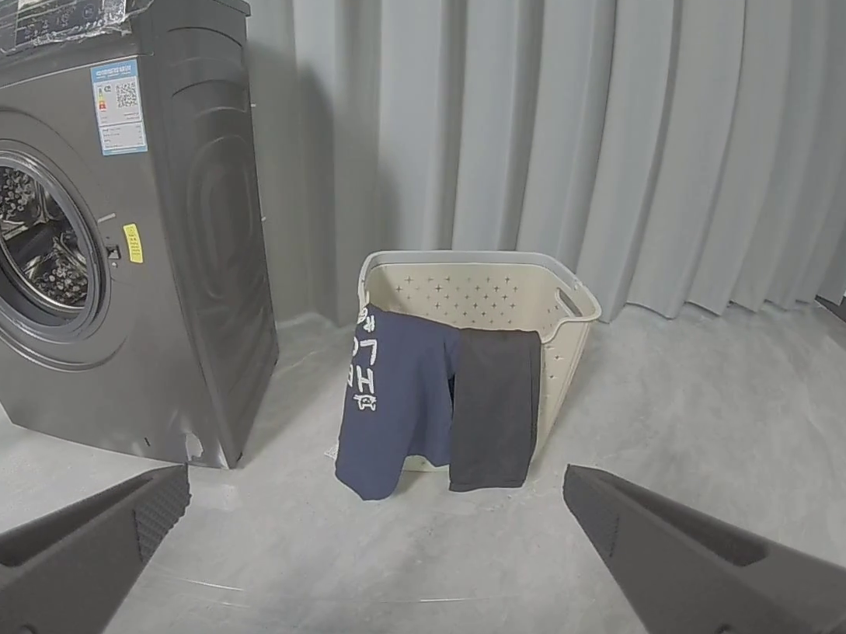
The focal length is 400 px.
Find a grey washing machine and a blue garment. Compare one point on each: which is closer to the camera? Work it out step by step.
Grey washing machine: pixel (78, 220), depth: about 49.1 cm
Blue garment: pixel (398, 398), depth: about 55.8 cm
Compare the depths: 49.1 < 55.8
Answer: grey washing machine
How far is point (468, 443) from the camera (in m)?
0.56
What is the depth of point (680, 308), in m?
1.11
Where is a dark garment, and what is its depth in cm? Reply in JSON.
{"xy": [497, 390], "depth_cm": 54.8}
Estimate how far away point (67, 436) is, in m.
0.71
